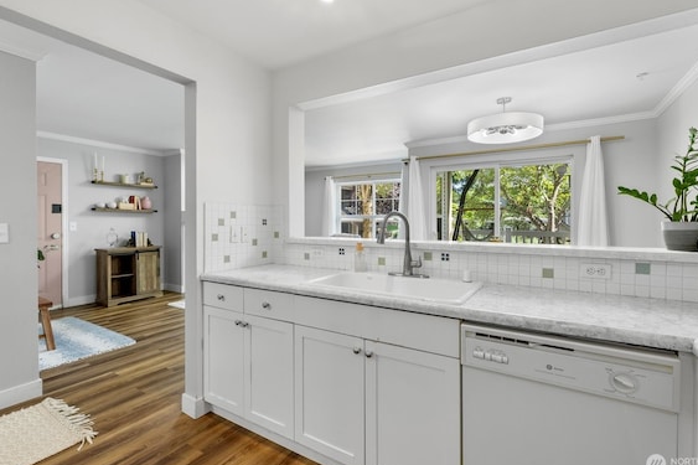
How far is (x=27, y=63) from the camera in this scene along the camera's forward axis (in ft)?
7.36

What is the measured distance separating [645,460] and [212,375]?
78.5 inches

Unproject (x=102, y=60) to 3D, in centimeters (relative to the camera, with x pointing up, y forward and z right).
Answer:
(126, 244, -181)

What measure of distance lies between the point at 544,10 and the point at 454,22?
17.0 inches

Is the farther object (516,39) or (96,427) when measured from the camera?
(96,427)

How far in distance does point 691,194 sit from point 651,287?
175 centimetres

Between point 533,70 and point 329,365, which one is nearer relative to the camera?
point 329,365

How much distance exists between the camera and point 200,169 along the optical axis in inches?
80.9

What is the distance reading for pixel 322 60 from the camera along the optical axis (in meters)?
2.28

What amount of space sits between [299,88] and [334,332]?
5.66 feet

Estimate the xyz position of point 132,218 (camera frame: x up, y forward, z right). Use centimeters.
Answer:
(23, 550, -353)

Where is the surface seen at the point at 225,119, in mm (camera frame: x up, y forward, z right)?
(743, 2208, -816)

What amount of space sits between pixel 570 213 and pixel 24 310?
5.41m

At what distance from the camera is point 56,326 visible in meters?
3.80

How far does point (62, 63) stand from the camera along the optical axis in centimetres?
250

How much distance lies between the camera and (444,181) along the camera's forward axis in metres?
5.20

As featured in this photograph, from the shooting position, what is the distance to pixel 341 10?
1.80 m

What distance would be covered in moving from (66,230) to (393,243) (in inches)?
196

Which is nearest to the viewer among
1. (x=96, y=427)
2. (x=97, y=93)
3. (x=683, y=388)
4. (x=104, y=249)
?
(x=683, y=388)

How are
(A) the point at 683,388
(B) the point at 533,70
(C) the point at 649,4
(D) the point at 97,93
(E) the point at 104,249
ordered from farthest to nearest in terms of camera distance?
(E) the point at 104,249 → (D) the point at 97,93 → (B) the point at 533,70 → (C) the point at 649,4 → (A) the point at 683,388

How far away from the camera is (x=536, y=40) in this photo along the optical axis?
1621 millimetres

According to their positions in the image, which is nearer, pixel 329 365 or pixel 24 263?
pixel 329 365

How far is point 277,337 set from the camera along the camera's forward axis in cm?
177
